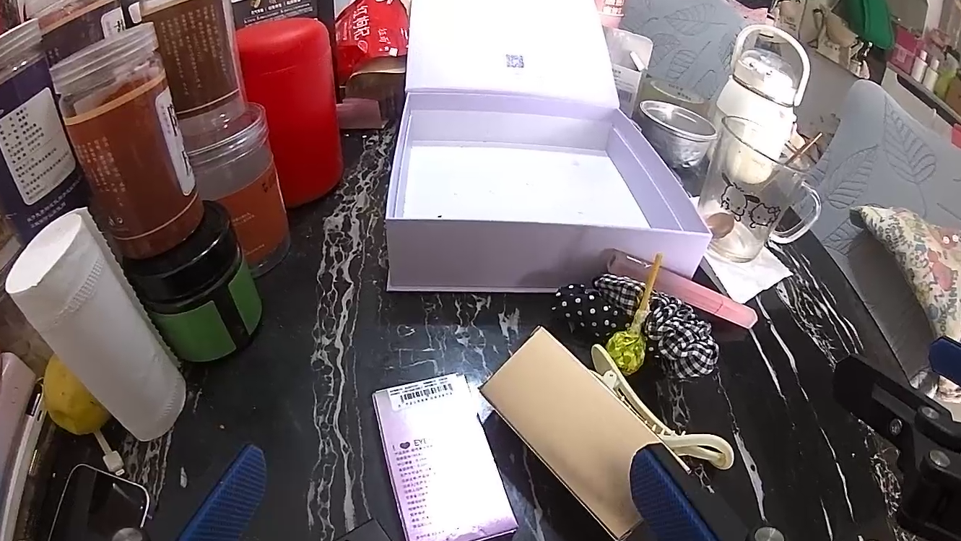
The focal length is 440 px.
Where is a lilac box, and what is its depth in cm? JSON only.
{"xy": [439, 459], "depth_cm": 20.0}
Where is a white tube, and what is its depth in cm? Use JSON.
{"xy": [82, 306], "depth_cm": 14.6}
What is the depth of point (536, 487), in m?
0.207
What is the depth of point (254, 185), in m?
0.258
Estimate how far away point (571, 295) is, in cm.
26.0
